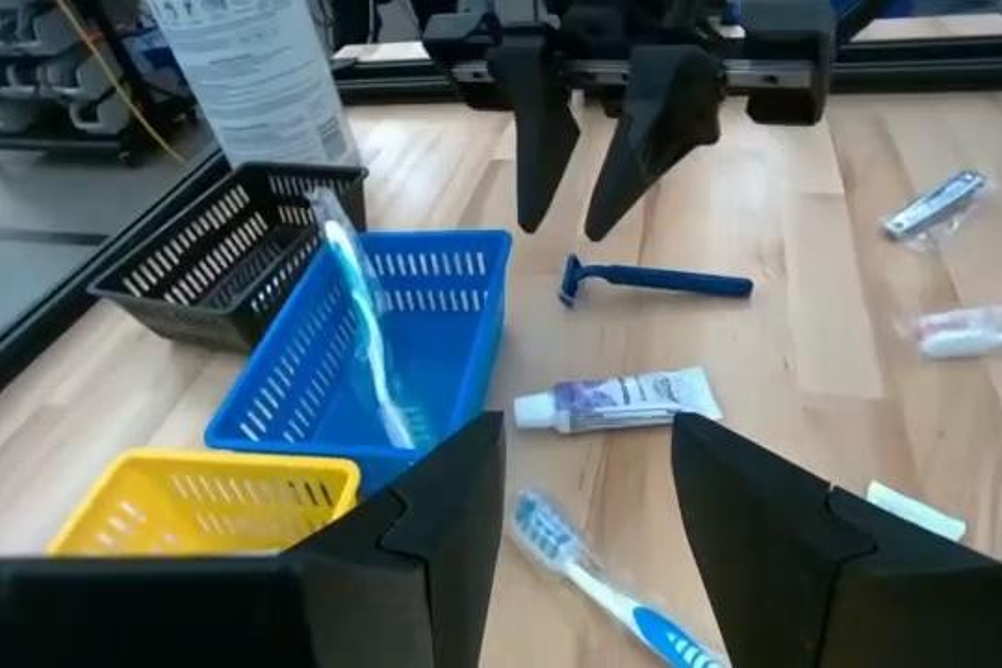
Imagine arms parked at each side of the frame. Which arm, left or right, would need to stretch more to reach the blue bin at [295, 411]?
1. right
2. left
1
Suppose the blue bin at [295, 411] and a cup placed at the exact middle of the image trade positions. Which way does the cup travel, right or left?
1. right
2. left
2
